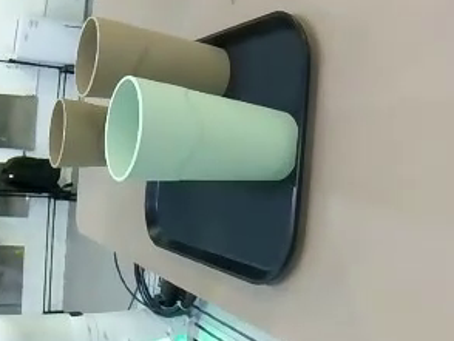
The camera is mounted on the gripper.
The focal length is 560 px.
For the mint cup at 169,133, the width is seventy-two millimetres.
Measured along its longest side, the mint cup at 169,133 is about one hundred seventy-one millimetres.
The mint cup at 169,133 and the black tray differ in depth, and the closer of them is the mint cup.
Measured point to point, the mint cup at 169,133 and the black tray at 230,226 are one hundred ninety-nine millimetres apart.
